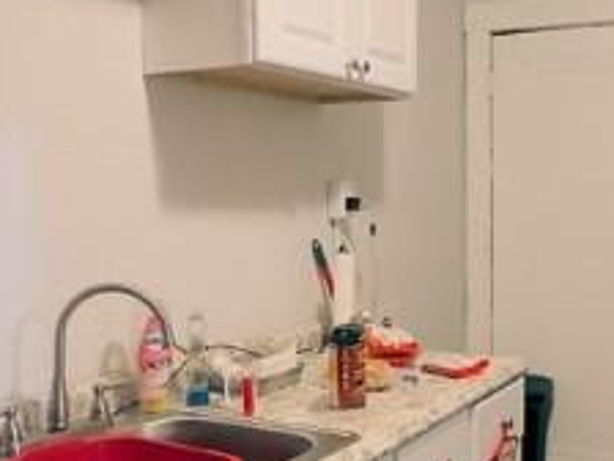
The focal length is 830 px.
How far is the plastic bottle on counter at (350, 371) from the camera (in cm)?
179.3
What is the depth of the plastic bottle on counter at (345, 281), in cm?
240.4
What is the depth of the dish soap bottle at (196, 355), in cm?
191.7
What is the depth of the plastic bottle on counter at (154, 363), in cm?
176.2
